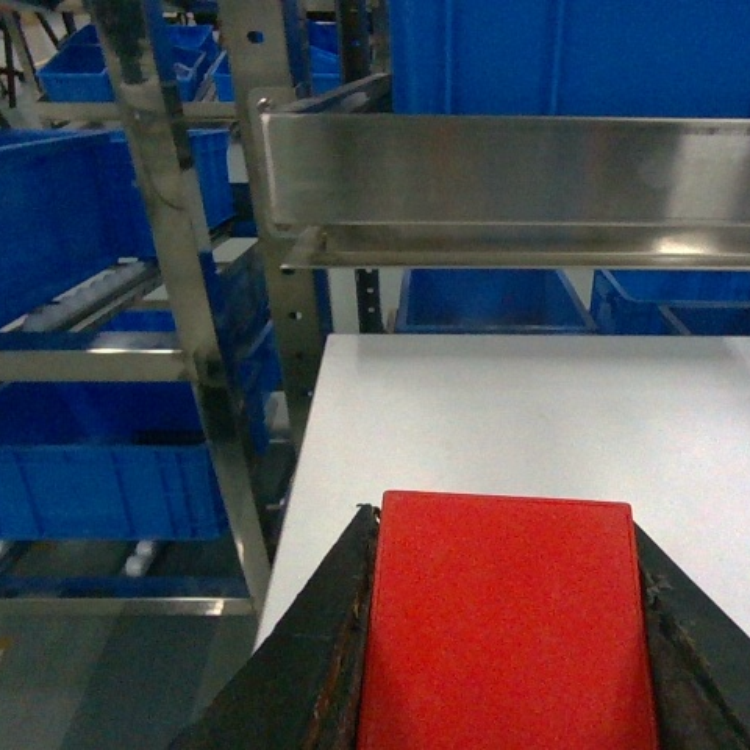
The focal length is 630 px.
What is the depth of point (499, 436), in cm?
43.6
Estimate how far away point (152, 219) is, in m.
0.545
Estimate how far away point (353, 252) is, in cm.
47.0
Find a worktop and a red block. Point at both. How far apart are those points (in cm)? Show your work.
Worktop: pixel (733, 439), depth ≈ 43.1 cm
Red block: pixel (502, 627), depth ≈ 7.7 cm
Gap in the image plane ≈ 19.8 cm
Depth gap = 43.1 - 7.7 = 35.4 cm
Total distance = √(gap in the image plane² + depth gap²) = √(19.8² + 35.4²) = 40.6 cm
